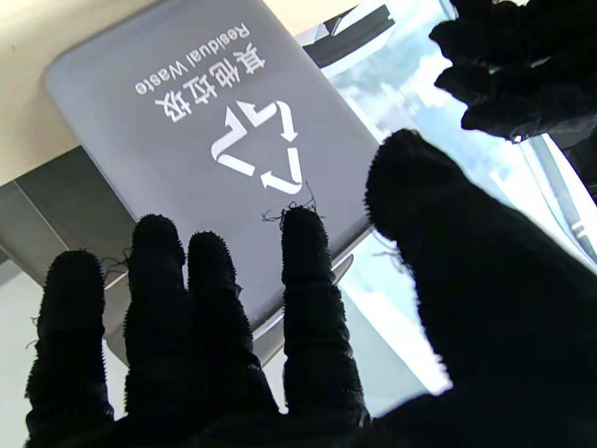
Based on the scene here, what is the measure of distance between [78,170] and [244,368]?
0.420 metres

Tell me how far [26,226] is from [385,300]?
548 millimetres

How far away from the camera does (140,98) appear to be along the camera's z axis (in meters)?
0.236

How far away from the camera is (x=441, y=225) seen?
2.67 inches

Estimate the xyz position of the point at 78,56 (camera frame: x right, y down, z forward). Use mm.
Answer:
(-157, -120, 226)

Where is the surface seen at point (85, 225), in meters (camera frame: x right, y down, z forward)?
(-0.274, 0.002, 0.406)

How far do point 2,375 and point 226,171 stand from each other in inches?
14.16

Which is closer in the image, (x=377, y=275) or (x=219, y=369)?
(x=219, y=369)

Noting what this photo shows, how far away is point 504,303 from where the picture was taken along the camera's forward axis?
57 mm

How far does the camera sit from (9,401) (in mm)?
336

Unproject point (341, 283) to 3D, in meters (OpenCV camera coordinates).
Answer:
(0.068, 0.098, 0.572)

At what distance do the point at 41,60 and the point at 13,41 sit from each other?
29 mm

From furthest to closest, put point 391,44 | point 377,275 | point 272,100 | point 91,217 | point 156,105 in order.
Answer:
point 391,44, point 377,275, point 91,217, point 272,100, point 156,105

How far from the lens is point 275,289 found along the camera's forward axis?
25.1cm

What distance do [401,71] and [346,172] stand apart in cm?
73.1

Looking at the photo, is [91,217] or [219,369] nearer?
[219,369]

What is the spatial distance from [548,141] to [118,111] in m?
1.052

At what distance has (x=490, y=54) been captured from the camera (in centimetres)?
19.3

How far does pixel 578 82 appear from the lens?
0.179 meters

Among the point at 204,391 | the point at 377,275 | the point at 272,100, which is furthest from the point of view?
the point at 377,275

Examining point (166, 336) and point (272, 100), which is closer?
point (166, 336)

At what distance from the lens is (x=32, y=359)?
35.3 cm

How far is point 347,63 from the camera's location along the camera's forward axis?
816mm
